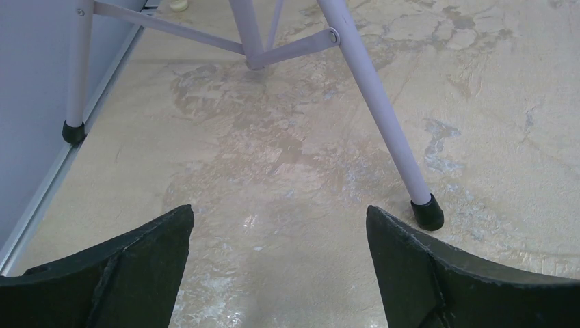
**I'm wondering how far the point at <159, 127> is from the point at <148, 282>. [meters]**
0.231 m

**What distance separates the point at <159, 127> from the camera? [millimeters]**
300 mm

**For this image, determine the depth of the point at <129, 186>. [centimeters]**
26.8 cm

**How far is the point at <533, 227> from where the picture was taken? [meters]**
0.222 m

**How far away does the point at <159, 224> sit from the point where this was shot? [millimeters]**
115 mm

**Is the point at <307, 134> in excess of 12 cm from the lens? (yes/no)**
yes

